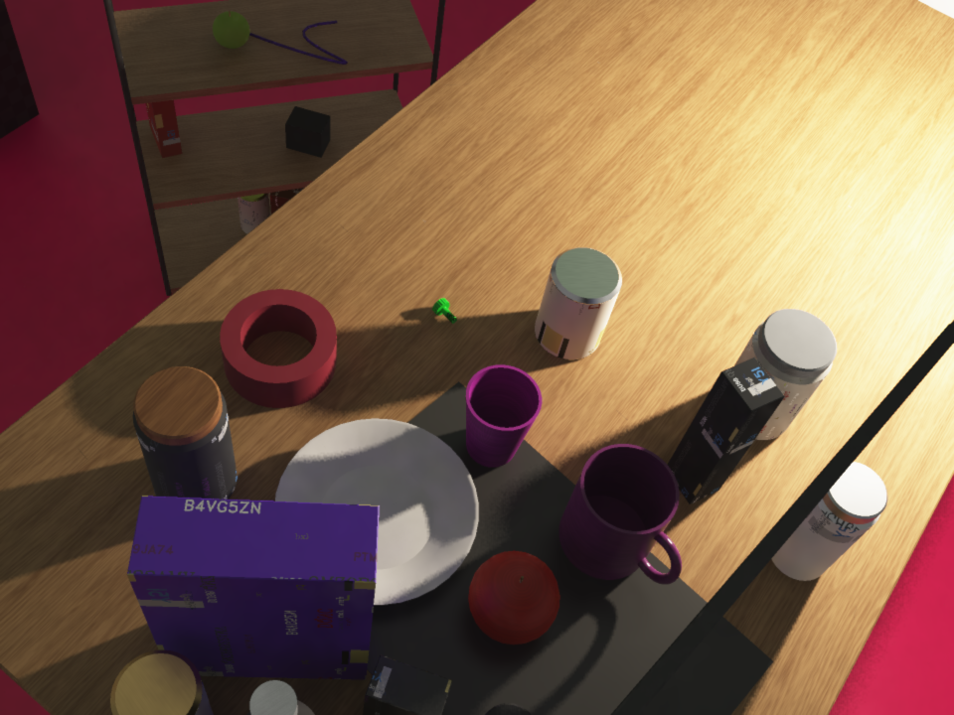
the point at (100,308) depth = 216.4 cm
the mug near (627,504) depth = 103.1 cm
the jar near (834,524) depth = 91.3 cm
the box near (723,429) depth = 94.1 cm
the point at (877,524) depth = 105.9 cm
